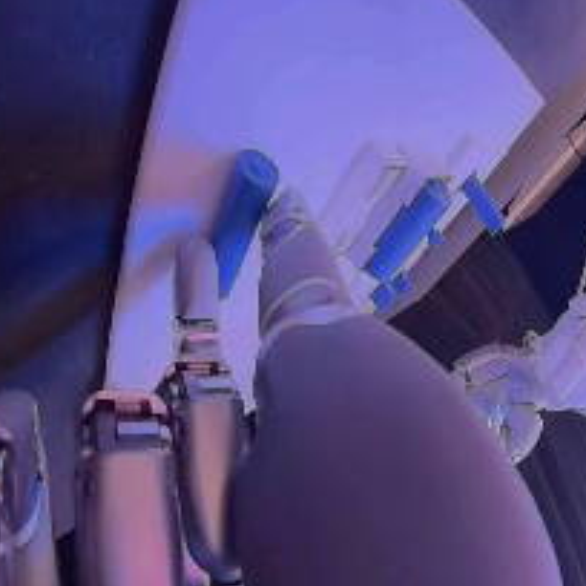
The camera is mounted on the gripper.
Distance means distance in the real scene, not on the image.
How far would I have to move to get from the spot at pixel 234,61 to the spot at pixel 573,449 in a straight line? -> 237.9 centimeters.
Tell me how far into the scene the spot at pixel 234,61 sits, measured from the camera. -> 9.5 centimeters.
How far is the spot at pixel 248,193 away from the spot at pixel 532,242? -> 265.5 centimeters.
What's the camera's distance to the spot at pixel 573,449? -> 174.1 centimeters.
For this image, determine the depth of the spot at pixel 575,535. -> 143.4 centimeters.
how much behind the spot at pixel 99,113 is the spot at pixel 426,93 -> 9.0 centimeters.
